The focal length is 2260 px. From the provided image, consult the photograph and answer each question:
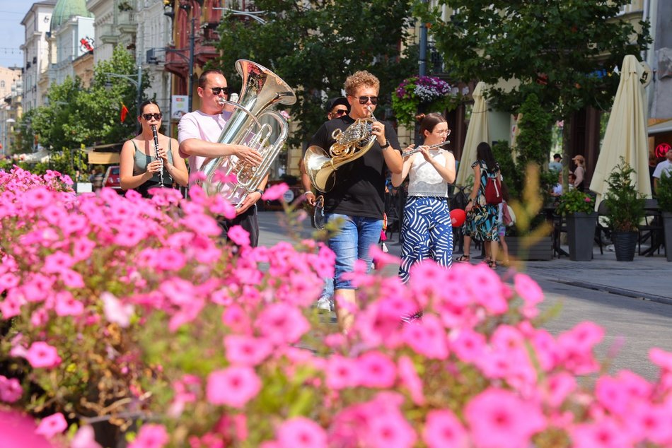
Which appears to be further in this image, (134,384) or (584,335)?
(134,384)

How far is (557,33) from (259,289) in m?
33.5

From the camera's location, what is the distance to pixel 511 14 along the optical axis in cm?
4347

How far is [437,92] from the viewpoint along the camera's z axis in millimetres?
46587

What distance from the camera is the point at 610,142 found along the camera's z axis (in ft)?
122

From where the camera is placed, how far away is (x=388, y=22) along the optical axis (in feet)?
206

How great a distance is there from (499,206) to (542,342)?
85.2ft

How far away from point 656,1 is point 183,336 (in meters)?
43.2

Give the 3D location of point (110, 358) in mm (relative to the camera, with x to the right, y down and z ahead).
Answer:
(-662, 396, 6648)

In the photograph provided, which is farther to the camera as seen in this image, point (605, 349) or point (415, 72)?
point (415, 72)

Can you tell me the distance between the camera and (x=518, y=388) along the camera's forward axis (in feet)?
16.0

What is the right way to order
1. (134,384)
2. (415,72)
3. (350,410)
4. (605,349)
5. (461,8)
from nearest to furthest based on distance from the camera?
1. (350,410)
2. (134,384)
3. (605,349)
4. (461,8)
5. (415,72)

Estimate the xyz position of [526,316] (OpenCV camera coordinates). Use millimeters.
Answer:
(486, 237, 5767)

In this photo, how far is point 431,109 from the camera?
156 feet

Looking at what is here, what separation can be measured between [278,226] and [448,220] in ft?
116

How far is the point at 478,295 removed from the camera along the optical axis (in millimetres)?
5286

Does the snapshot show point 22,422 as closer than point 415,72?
Yes

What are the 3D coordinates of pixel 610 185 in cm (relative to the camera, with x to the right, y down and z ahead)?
(423, -59, 3484)

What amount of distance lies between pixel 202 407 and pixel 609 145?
32.9 metres

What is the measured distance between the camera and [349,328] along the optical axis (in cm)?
571

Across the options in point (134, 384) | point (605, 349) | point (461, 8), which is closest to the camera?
point (134, 384)

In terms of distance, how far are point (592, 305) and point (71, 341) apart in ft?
50.9

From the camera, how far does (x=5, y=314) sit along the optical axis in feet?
23.8
